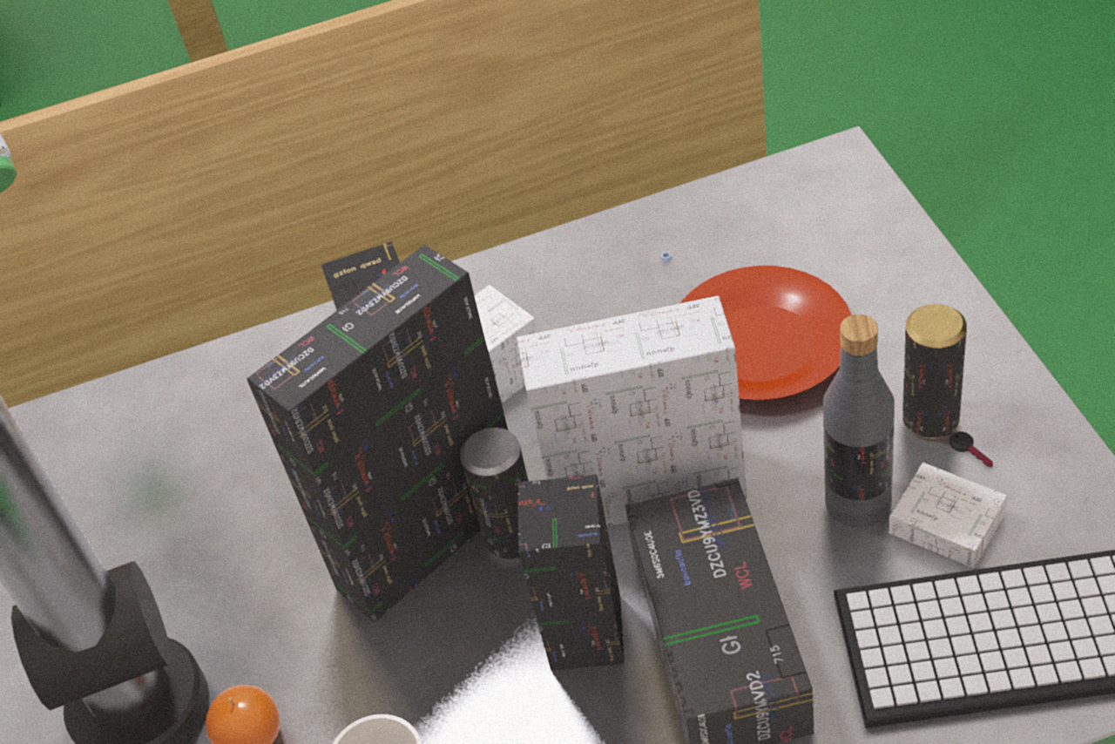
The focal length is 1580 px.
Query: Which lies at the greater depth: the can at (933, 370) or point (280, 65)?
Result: point (280, 65)
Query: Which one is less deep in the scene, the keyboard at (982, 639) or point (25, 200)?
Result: keyboard at (982, 639)
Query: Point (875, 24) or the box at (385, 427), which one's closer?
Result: box at (385, 427)
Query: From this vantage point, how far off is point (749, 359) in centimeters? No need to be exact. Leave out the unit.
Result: 157
